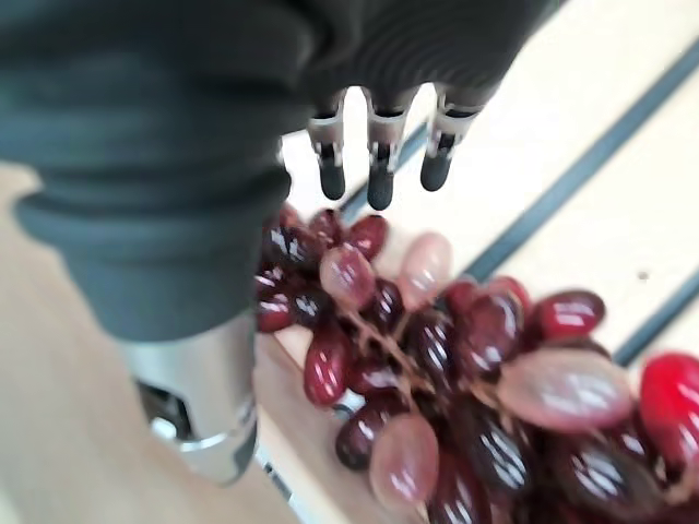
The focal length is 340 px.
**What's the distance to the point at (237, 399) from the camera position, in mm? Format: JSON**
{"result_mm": 79}

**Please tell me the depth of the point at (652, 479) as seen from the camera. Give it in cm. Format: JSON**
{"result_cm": 9.3}

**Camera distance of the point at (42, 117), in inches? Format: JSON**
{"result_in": 1.6}

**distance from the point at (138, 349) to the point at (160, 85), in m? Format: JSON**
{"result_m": 0.045}

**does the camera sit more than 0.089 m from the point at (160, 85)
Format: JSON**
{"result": false}

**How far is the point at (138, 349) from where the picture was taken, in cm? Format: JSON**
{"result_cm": 6.4}

